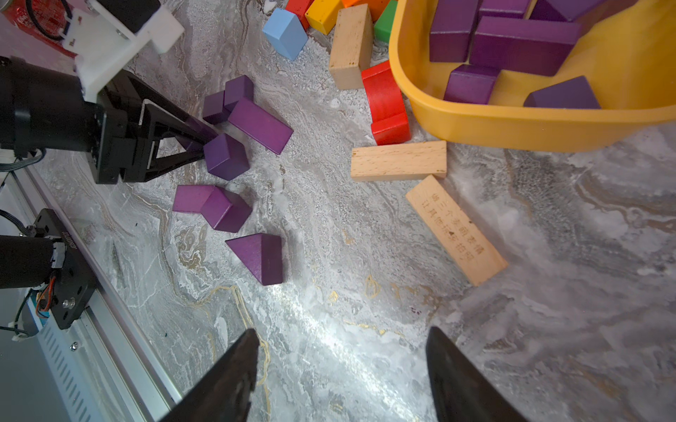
1. Okay, and how long is one of the tan blocks?
[A] 3.6cm [B] 7.4cm
[B]
2. Which one is deeper in the image, the red block or the purple bricks?
[A] the red block [B] the purple bricks
[B]
3. distance from the tabletop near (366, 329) to the red block near (383, 98)?
[A] 7.1cm [B] 4.5cm [C] 11.3cm [D] 17.8cm
[D]
